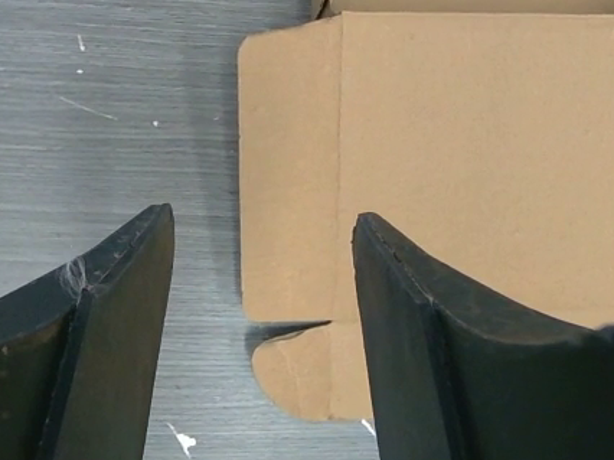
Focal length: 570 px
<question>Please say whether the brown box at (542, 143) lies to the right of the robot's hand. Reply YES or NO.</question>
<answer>YES.</answer>
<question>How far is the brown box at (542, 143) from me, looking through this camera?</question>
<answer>About 32.1 cm.</answer>
